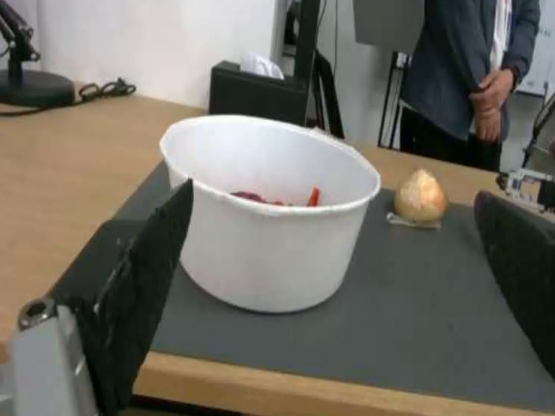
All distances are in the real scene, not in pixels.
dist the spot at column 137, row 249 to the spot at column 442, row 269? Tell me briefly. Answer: Straight line: 0.440 m.
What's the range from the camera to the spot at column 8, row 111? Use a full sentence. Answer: The camera is 0.656 m from the spot at column 8, row 111.
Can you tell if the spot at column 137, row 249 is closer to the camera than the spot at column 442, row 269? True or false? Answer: true
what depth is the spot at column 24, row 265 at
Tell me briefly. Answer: Roughly 0.352 m from the viewpoint.
